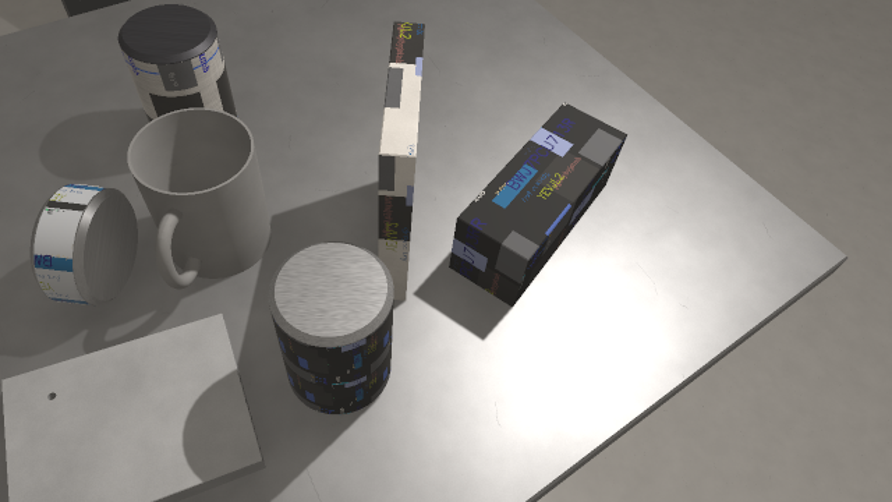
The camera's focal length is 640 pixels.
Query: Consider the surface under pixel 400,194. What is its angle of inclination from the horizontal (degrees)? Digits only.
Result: 90
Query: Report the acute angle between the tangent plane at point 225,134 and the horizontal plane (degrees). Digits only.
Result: 90
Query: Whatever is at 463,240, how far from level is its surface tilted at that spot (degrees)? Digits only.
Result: 90
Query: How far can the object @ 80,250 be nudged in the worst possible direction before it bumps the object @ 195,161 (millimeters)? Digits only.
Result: 15
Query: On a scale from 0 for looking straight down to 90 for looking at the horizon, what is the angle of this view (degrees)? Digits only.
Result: 36
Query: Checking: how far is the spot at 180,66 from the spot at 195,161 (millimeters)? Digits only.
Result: 72
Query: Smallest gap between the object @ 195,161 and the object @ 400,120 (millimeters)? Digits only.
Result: 91
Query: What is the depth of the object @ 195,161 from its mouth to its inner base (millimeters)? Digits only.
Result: 98
